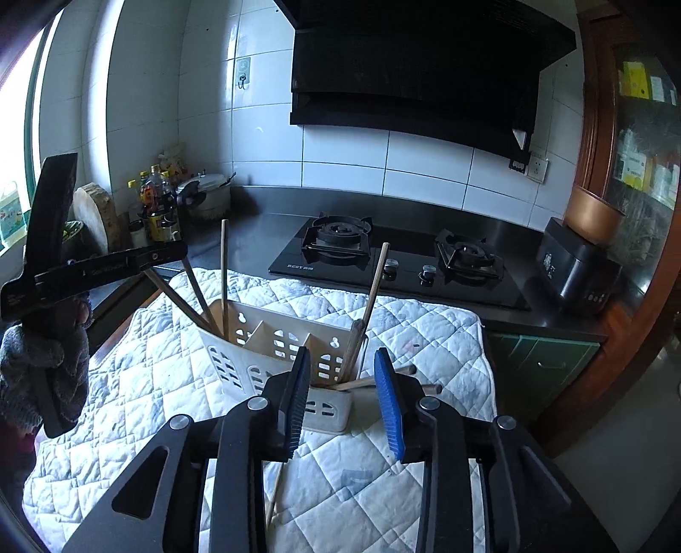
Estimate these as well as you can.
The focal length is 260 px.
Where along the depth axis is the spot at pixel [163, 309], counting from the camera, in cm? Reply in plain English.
Along the camera's viewing axis, the spot at pixel [163, 309] is 48.9 centimeters out.
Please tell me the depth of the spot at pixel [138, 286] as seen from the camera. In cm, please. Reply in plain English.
The camera is separated from the spot at pixel [138, 286] by 67.1 centimeters.
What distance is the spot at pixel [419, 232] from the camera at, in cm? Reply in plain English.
Seen from the camera, the spot at pixel [419, 232] lies at a depth of 100.0 centimeters.
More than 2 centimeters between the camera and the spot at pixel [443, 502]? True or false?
True.
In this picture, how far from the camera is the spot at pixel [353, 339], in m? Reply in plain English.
Measured from the camera, the spot at pixel [353, 339] is 0.273 meters away.
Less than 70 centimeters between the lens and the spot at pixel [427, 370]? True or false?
True.
